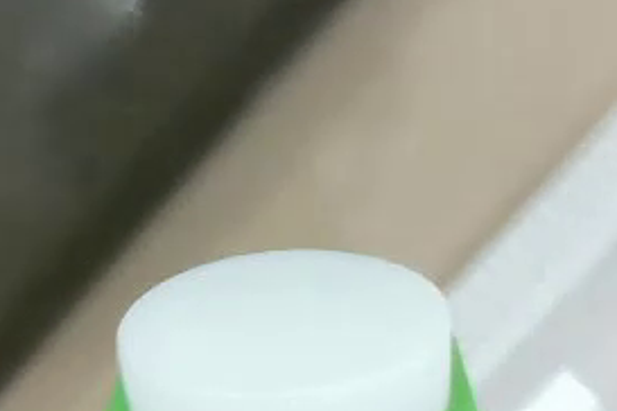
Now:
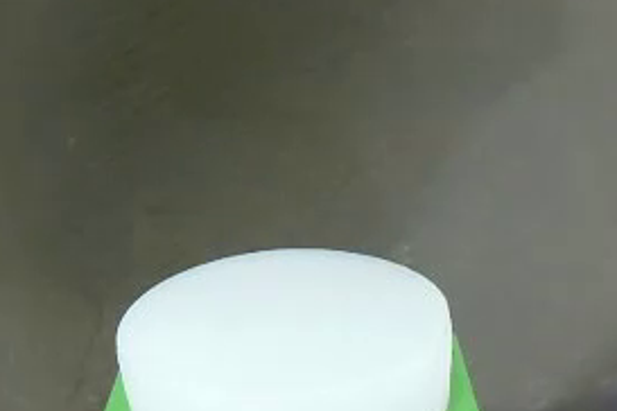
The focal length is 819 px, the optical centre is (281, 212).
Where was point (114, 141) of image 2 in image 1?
out of view
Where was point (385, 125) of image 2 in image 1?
out of view
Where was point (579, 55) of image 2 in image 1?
out of view
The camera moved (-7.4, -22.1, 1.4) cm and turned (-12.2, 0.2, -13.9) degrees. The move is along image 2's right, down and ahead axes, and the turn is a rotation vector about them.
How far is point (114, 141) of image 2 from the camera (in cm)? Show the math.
Match in image 1: out of view, so can't triangulate
Depth by eye ≈ 23.4 cm
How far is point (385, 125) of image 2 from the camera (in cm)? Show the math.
Match in image 1: out of view, so can't triangulate
Depth by eye ≈ 23.2 cm
